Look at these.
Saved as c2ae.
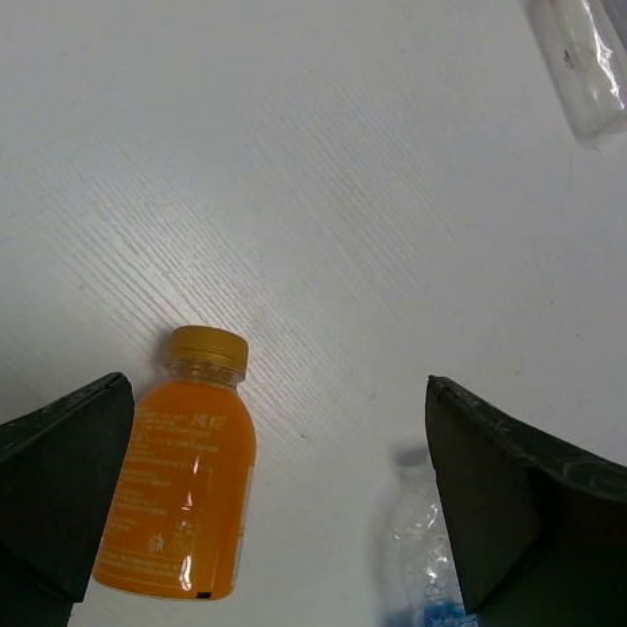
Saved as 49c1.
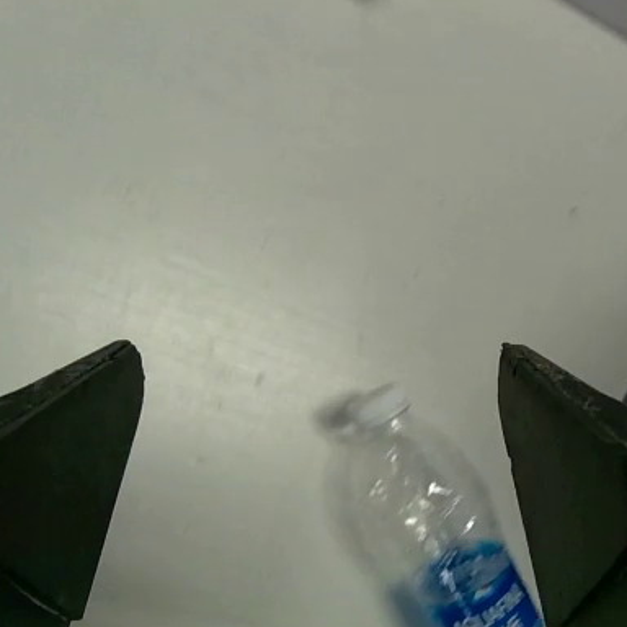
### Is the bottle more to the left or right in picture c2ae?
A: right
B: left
B

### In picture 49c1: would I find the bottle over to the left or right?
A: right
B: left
A

